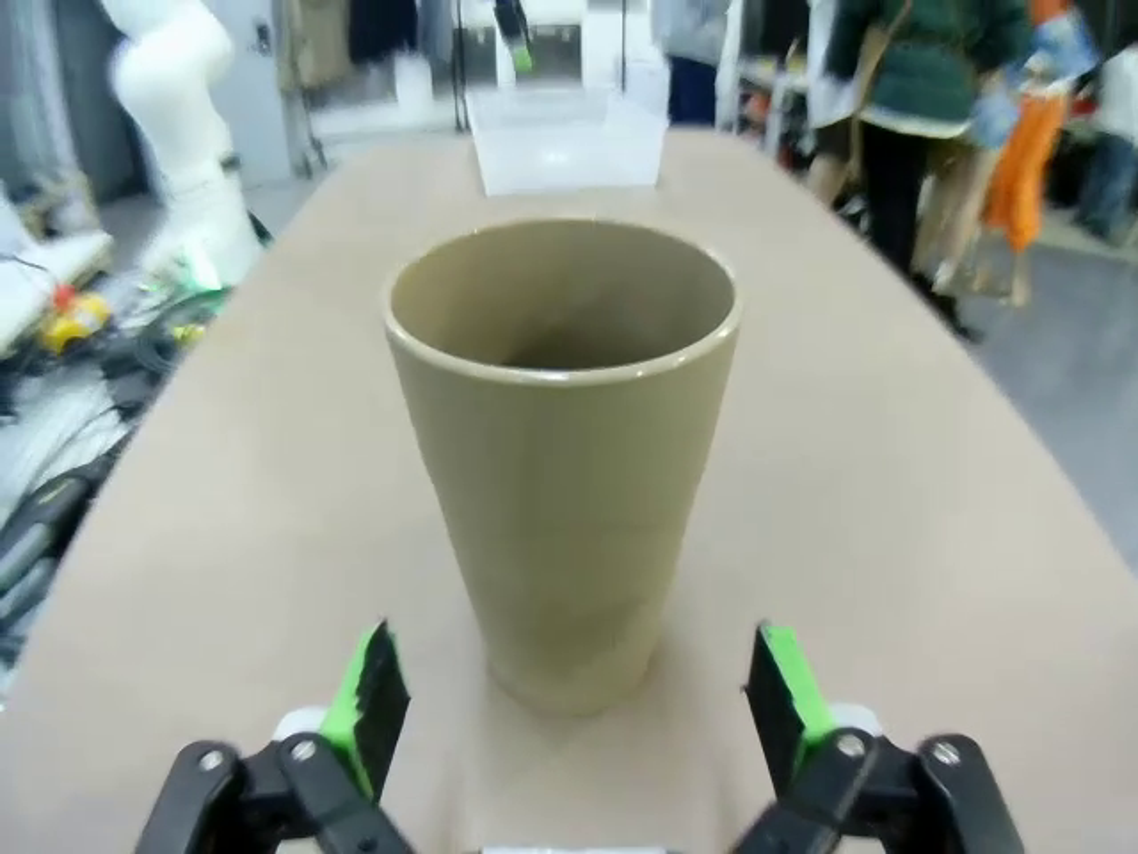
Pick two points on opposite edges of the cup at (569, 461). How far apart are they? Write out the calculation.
Physical size ≈ 7.3 cm
Opposite edges: (412, 421), (696, 494)
Apparent size = √((696 - 412)² + (494 - 421)²) = 293 px
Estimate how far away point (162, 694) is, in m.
0.225
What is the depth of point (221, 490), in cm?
32.0
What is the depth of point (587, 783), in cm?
20.8
